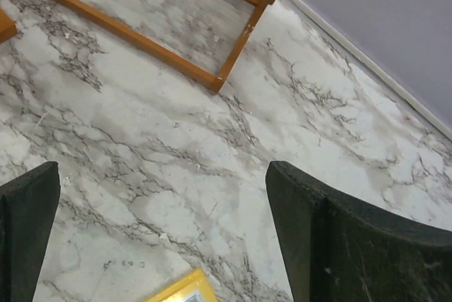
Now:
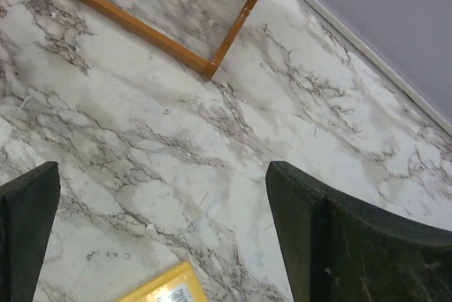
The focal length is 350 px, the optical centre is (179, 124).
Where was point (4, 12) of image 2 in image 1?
[21, 34]
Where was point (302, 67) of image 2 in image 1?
[305, 79]
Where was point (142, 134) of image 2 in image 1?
[154, 147]
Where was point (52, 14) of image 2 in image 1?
[66, 35]
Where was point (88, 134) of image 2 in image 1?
[102, 148]
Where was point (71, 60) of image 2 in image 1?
[84, 78]
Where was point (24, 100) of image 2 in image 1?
[41, 117]
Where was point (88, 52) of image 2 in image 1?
[101, 70]
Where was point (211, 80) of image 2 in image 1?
[218, 93]
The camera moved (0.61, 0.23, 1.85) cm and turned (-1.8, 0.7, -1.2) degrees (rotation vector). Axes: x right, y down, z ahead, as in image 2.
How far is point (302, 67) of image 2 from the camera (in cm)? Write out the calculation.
Match in image 1: (305, 79)
Lens distortion: small
Without the rotation = (305, 79) rotated by (1.8, -0.7, 1.2) degrees = (302, 71)
Disparity in y = 71 - 67 = 4 px, too small to triangulate
Estimated depth ≈ 48.7 cm
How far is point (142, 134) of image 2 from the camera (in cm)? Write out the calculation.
Match in image 1: (154, 147)
Lens distortion: small
Without the rotation = (154, 147) rotated by (1.8, -0.7, 1.2) degrees = (149, 135)
Disparity in x = 149 - 142 = 7 px, too small to triangulate
Estimated depth ≈ 40.0 cm
